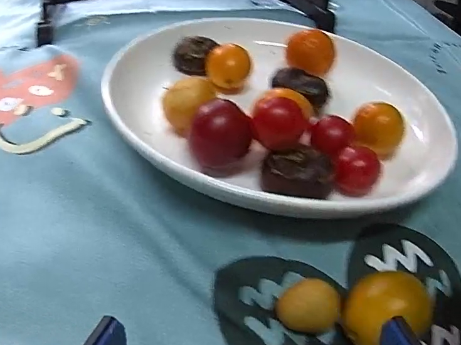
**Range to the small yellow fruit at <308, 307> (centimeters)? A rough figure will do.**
16 centimeters

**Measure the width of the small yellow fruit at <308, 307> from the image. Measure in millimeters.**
28 millimeters

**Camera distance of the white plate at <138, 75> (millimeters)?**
270 millimeters

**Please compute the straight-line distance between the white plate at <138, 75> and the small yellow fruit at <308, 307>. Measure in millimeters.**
213 millimeters

